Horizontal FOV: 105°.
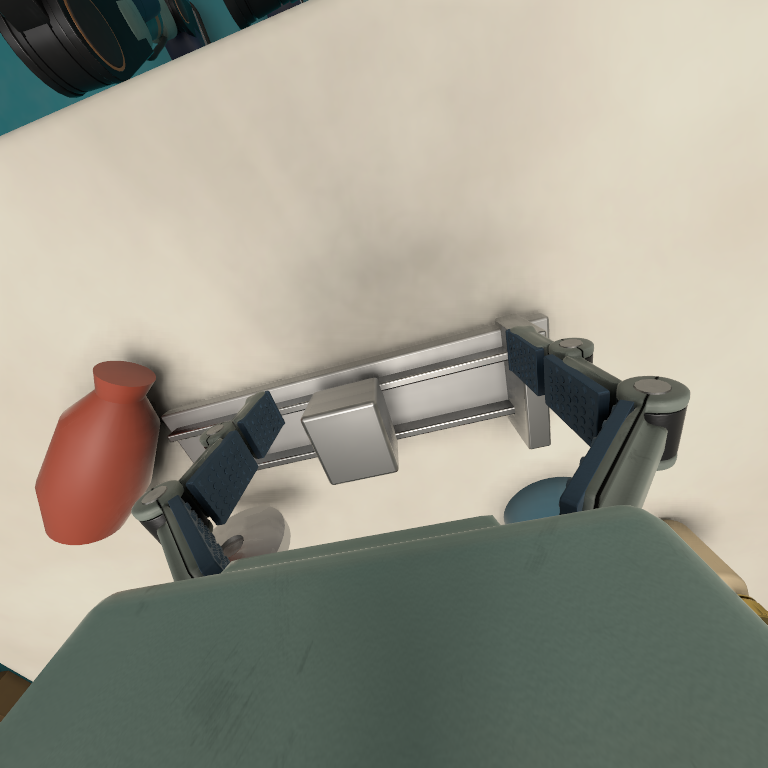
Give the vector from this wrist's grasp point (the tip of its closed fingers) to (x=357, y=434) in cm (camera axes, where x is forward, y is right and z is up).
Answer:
(4.8, -2.1, -4.1)

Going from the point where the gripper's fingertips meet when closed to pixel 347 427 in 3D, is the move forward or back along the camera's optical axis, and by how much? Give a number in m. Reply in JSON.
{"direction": "forward", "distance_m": 0.046}

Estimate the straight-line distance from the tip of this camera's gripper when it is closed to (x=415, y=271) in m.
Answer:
0.109

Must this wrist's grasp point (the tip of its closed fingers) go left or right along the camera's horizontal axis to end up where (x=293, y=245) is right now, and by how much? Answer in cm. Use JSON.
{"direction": "left", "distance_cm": 7.1}

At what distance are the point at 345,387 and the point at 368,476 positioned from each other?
75 millimetres

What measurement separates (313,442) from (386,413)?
0.063 metres

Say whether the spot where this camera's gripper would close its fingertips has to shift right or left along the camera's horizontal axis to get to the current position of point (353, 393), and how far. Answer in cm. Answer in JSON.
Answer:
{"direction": "left", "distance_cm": 2.5}

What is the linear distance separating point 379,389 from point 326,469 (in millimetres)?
77

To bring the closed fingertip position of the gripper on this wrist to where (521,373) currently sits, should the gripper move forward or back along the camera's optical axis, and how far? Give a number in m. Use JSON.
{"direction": "back", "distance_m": 0.023}

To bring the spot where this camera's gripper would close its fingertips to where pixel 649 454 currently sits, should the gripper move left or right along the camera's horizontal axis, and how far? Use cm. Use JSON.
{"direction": "right", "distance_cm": 6.7}

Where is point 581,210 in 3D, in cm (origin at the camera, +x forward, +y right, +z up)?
(21.2, 14.4, 12.6)

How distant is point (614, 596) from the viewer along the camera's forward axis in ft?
0.106

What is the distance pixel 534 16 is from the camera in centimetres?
17.0

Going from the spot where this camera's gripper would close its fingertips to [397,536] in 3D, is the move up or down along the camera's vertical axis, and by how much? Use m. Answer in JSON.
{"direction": "down", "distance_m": 0.030}

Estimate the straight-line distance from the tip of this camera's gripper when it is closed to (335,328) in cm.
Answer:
10.3

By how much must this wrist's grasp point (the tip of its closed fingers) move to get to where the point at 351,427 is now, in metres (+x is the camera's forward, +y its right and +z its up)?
(0.046, -0.026, -0.035)

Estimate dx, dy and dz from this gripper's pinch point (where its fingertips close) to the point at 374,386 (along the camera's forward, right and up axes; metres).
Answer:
(0.058, -0.009, -0.005)

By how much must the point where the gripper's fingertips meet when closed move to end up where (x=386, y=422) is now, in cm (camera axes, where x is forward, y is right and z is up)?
(5.9, 0.0, -3.3)

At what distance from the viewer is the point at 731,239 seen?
0.219 metres

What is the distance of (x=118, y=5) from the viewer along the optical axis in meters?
0.437
